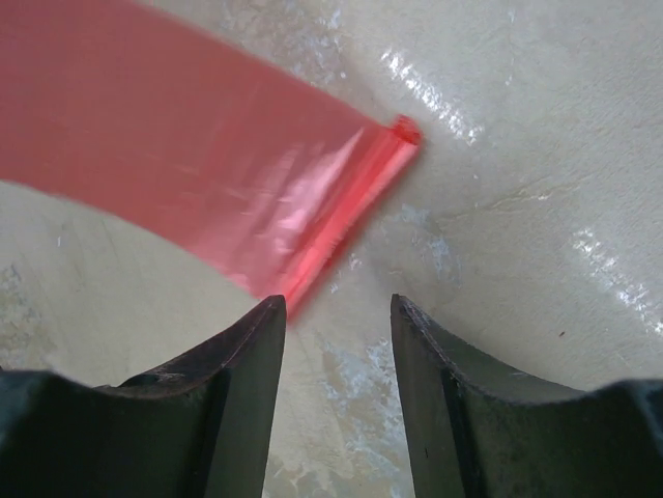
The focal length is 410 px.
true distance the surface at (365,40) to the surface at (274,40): 2 inches
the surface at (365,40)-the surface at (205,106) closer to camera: The surface at (365,40)
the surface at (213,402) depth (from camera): 3 inches
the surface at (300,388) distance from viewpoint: 9 inches
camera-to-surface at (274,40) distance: 9 inches
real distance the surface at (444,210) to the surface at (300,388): 5 inches
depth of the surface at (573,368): 7 inches
